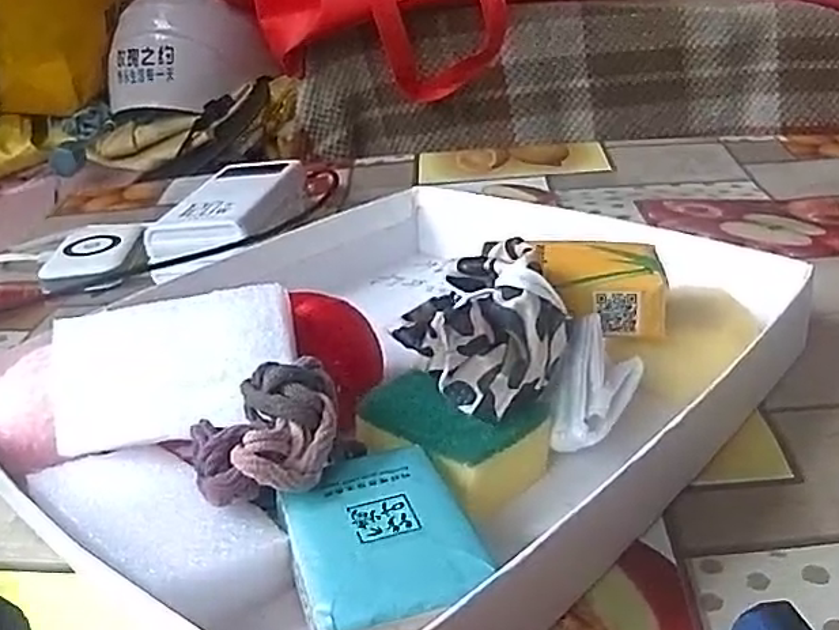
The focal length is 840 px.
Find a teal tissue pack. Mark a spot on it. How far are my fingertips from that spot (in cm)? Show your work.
Where the fingertips would meet: at (376, 600), depth ~ 13.1 cm
Teal tissue pack: at (380, 559), depth ~ 21.4 cm
Ahead = object depth - fingertip depth = 21.4 - 13.1 = 8.3 cm
Right of the fingertips ~ 0.1 cm
Down from the fingertips ~ 1.1 cm
Distance = sqrt(ahead**2 + right**2 + down**2) = sqrt(8.3**2 + 0.1**2 + 1.1**2) = 8.4 cm
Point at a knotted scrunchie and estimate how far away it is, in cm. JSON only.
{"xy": [275, 437], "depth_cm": 23.7}
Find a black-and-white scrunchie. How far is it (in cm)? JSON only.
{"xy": [484, 320], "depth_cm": 25.6}
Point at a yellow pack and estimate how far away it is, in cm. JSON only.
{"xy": [613, 297], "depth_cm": 29.5}
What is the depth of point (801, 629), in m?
0.094
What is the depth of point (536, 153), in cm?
67.0
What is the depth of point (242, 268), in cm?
42.5
